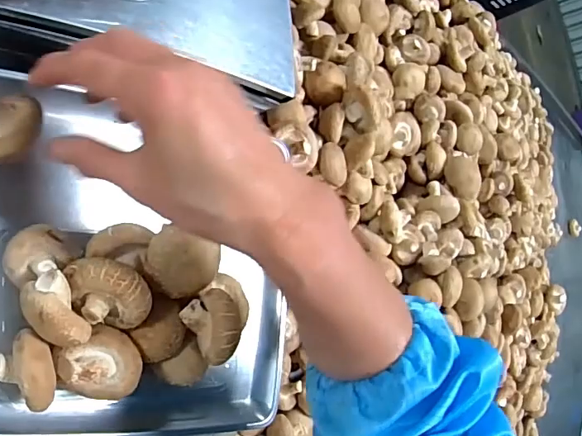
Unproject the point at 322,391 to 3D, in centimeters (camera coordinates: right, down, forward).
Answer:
(2.2, 9.5, 27.6)

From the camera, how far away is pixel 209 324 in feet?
1.027

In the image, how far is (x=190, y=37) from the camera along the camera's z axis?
33.6 centimetres

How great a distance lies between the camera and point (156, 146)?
21.9 centimetres

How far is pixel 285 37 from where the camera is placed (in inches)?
15.59

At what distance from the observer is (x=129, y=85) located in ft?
0.699

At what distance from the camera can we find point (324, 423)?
0.264m

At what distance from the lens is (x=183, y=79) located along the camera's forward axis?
215 mm

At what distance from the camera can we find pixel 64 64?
0.225 meters

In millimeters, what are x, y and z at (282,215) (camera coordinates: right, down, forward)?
(-4, -1, 229)

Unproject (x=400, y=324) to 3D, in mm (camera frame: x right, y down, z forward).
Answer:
(61, 54, 268)

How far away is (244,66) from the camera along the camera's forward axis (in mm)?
363

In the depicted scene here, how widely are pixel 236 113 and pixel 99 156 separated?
7.0 centimetres
